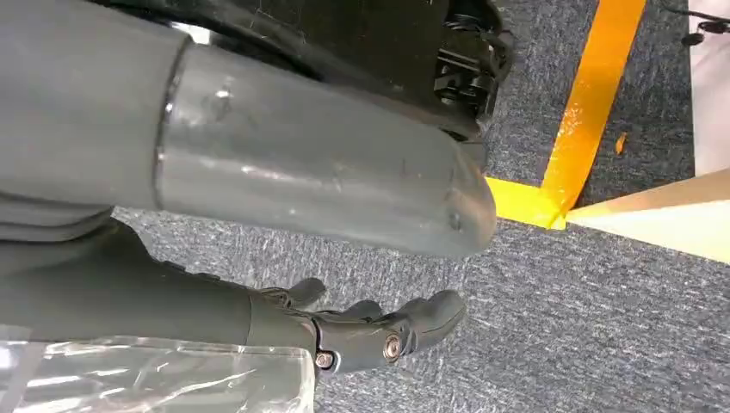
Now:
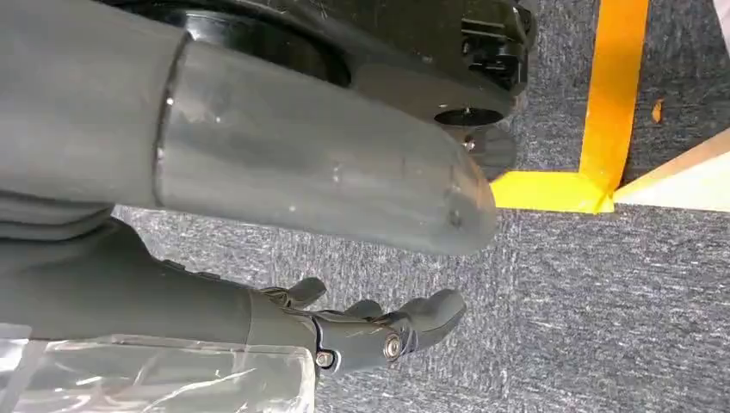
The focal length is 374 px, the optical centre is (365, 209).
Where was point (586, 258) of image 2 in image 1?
[532, 268]
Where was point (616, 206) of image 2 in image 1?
[568, 225]
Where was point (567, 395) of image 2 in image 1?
[492, 387]
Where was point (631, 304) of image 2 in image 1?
[562, 315]
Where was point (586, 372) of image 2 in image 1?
[512, 370]
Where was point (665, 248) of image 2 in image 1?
[602, 270]
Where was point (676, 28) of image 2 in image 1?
[652, 68]
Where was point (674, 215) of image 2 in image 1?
[615, 241]
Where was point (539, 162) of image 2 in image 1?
[507, 171]
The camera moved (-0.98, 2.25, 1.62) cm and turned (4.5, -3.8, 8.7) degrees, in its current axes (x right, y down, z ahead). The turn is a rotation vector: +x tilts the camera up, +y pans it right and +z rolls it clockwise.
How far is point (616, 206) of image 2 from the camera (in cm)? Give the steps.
In image 1: (568, 225)
Lens distortion: small
Corrected for the turn = (568, 225) rotated by (-4.5, 3.8, -8.7) degrees = (604, 221)
Parallax in y = 221 - 206 = 15 px
Pixels from centre = 221 - 209 = 12 px
Depth = (focal length · move down - pixels from centre · move ahead) / parallax = (374 · 2.25 - 12 · 1.62) / 15 = (841.5 - 19.44) / 15 = 822.06 / 15 = 54.8 cm
